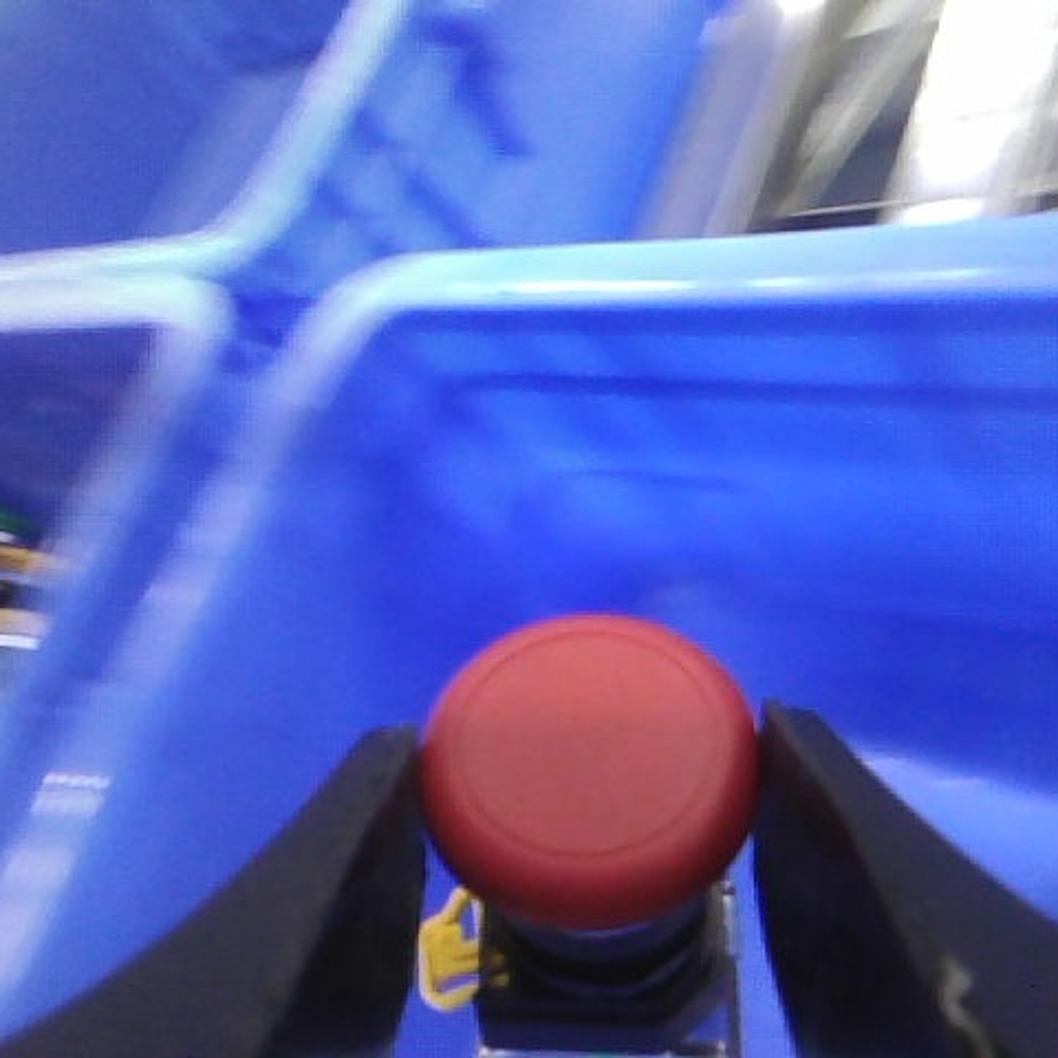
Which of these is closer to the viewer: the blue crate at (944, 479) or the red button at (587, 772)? red button
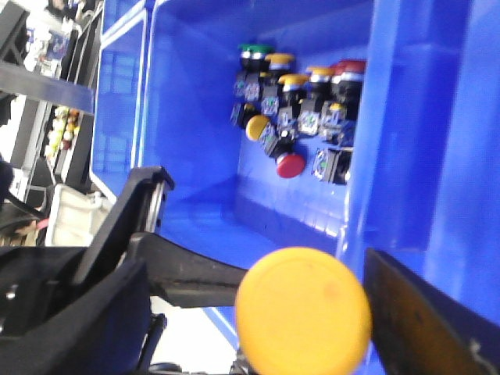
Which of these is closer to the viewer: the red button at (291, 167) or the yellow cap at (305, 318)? yellow cap
